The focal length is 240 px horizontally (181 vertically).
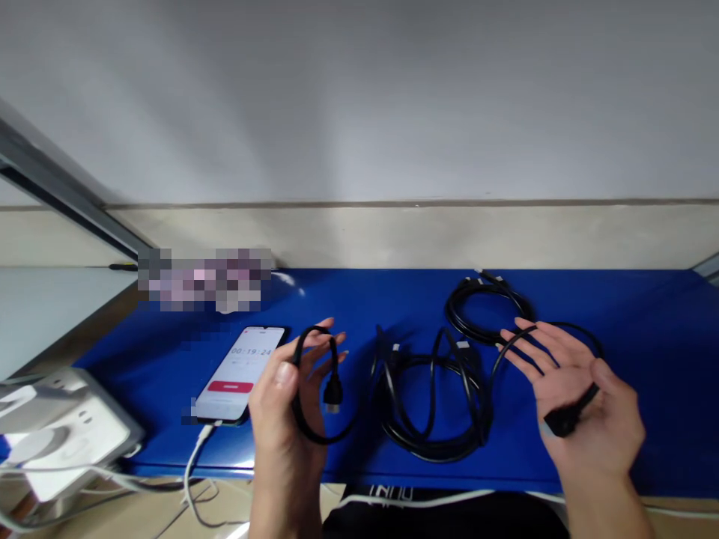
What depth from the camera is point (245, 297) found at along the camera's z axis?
17.94 inches

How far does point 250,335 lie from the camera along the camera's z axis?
403 millimetres

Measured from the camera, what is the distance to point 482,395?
27.1 cm

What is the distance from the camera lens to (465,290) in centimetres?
39.3

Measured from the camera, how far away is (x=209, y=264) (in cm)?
43.3

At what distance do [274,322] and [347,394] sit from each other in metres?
0.211

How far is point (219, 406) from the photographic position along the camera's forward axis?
31.7cm

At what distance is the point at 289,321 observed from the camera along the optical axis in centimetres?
43.3

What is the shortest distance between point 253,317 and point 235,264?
0.129m

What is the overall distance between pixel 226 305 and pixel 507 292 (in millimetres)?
487

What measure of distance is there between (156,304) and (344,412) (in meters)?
0.356

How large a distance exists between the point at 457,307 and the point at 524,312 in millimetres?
107

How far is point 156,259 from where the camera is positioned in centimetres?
56.5

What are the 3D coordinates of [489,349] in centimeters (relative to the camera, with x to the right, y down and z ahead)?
(19.2, 15.7, 32.4)

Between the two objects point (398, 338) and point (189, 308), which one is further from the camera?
point (189, 308)

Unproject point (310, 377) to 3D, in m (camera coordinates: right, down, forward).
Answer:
(-0.053, 0.161, 0.271)

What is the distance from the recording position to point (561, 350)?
0.766 feet

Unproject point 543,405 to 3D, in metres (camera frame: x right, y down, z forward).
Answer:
(0.200, 0.196, 0.230)

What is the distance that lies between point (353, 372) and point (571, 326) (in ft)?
0.866
